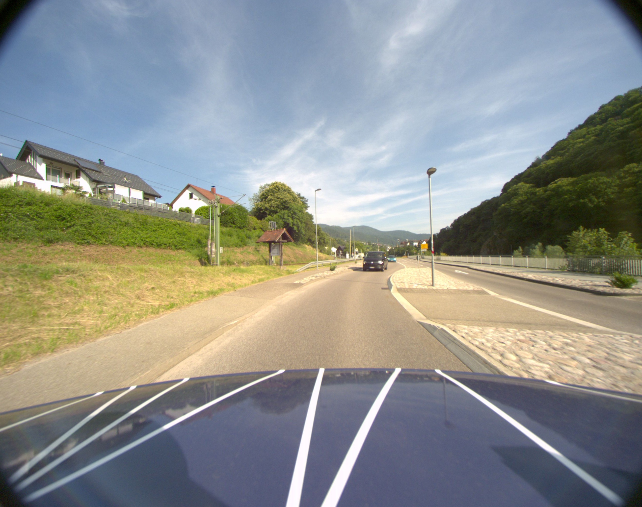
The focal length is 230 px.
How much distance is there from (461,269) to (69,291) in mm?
28277

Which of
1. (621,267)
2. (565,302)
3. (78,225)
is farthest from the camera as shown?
(78,225)

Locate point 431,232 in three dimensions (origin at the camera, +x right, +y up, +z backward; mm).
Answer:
(4730, 1010, -9795)

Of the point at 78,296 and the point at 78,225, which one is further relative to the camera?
the point at 78,225

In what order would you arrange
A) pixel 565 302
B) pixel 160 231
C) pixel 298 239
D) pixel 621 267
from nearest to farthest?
1. pixel 565 302
2. pixel 621 267
3. pixel 160 231
4. pixel 298 239

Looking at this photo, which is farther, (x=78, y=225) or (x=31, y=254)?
(x=78, y=225)

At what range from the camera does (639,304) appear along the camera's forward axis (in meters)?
7.73

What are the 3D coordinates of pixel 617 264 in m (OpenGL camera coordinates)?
(17.82, -0.48, -13.60)

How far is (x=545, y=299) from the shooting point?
334 inches

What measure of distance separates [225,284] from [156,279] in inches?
110

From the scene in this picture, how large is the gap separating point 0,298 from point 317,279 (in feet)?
37.5

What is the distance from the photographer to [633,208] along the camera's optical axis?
7604 cm

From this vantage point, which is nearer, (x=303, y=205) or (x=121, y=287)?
(x=121, y=287)

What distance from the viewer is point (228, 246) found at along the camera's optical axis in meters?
32.5

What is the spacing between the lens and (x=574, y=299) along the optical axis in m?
8.50

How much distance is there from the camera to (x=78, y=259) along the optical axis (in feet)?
52.6

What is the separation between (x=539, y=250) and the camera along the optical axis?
72.8 meters

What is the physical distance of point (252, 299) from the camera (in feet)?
26.6

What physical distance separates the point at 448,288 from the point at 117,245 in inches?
1001

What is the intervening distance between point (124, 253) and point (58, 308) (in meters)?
18.9

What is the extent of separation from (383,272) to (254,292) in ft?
45.7

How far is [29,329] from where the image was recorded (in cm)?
383

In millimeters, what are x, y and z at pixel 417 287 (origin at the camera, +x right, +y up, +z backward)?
(4385, -1439, -10411)
